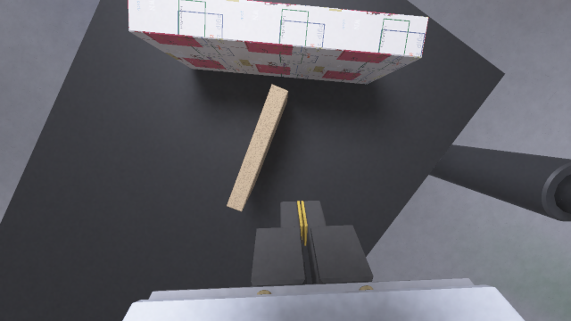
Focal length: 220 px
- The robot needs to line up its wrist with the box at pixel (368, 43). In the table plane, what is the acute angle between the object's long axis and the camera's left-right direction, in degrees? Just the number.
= 5
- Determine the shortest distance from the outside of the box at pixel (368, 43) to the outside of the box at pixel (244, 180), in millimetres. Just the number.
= 27
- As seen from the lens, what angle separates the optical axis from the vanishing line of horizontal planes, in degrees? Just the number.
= 80
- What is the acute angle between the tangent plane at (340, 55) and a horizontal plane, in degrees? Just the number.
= 90
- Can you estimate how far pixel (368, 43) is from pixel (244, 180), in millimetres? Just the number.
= 163
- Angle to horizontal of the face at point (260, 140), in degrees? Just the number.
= 0
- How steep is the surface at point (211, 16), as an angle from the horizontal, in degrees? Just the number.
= 0
